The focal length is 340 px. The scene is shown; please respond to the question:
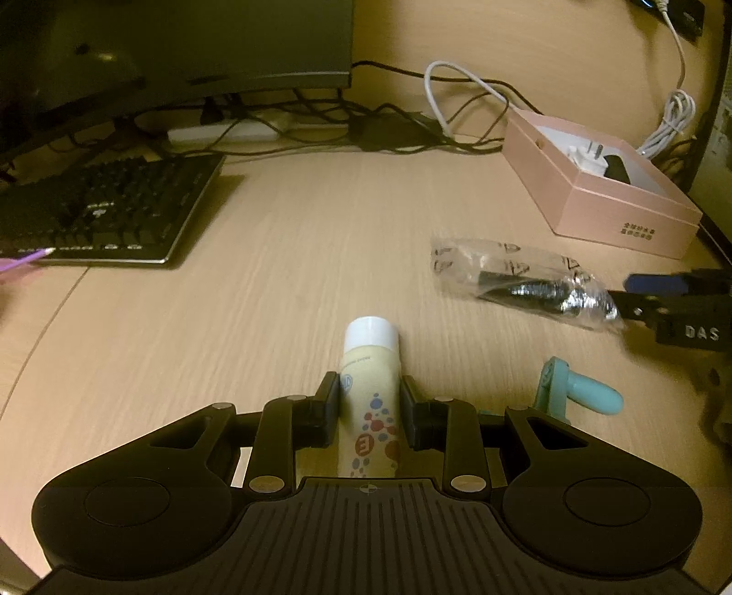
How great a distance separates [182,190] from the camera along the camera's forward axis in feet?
0.834

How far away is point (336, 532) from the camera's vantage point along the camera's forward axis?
50 millimetres

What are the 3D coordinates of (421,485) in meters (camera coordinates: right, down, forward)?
(0.011, 0.037, 0.063)

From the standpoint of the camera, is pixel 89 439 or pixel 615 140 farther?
pixel 615 140

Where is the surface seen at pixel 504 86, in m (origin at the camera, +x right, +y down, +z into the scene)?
(0.192, -0.299, 0.382)

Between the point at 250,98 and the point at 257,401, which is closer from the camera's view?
the point at 257,401

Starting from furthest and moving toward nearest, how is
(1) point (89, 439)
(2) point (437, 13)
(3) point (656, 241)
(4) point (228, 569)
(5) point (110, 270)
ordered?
(2) point (437, 13) → (3) point (656, 241) → (5) point (110, 270) → (1) point (89, 439) → (4) point (228, 569)

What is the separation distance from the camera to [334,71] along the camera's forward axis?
0.279m

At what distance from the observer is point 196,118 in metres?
0.405

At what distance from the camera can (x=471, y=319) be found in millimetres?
208

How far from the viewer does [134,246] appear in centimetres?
22.5

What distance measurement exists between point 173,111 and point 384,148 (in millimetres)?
329

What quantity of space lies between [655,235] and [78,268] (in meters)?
0.566

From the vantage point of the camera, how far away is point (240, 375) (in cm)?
17.5

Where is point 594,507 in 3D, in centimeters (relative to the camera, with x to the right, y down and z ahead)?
(4.4, 4.0, 4.7)

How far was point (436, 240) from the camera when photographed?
0.264m

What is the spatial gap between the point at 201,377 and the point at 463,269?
6.69 inches

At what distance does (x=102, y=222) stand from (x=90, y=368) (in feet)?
0.448

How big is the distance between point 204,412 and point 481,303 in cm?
18.3

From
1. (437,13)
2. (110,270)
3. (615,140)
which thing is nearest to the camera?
(110,270)

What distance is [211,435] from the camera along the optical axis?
0.073 meters

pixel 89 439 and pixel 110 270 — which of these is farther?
pixel 110 270

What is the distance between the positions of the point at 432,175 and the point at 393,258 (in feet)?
0.501
